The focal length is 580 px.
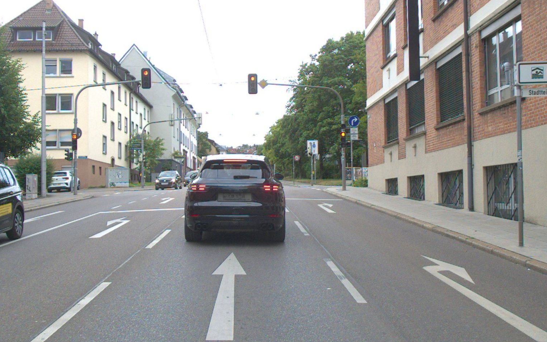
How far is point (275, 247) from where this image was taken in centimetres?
1086

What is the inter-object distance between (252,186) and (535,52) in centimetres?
769

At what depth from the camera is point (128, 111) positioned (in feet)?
214

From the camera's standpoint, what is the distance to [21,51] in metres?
48.6

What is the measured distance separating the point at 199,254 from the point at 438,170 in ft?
41.6

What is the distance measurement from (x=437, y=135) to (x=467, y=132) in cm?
282

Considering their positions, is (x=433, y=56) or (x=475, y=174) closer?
(x=475, y=174)

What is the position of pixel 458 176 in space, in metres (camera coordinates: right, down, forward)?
(5.97, 0.17, 18.91)

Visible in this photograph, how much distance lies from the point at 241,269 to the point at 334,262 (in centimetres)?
161

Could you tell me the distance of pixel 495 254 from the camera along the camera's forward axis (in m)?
10.5

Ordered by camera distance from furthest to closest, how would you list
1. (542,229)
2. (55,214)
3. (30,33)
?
(30,33)
(55,214)
(542,229)

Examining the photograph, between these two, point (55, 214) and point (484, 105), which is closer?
point (484, 105)

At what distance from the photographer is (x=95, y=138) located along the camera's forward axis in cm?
5090

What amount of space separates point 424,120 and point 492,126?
21.5 ft

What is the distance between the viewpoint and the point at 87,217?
17852mm

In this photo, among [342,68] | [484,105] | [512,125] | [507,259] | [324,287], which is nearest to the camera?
[324,287]

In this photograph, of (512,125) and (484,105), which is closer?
(512,125)

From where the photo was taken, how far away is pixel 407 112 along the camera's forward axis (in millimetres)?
24470

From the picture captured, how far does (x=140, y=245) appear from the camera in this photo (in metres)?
10.8

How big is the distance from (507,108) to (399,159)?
422 inches

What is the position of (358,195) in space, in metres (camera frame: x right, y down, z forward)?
(3.90, 1.05, 26.82)

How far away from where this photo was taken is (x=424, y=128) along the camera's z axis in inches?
892

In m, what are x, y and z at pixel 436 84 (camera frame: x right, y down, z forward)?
(5.75, -2.90, 20.59)
